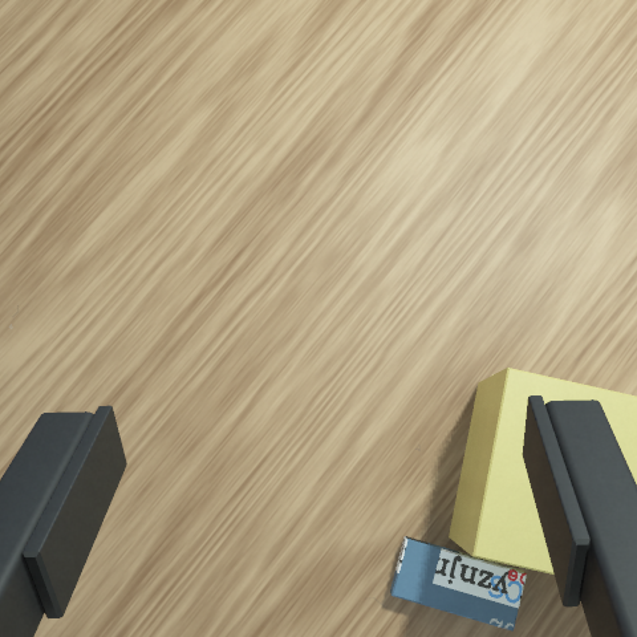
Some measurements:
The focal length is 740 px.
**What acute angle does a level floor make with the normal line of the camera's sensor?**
Roughly 80 degrees.

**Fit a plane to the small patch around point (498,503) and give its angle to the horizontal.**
Roughly 0 degrees.

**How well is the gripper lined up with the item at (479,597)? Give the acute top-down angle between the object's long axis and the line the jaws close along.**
Roughly 17 degrees.

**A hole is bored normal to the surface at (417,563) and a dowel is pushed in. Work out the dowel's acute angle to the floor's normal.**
Roughly 0 degrees.

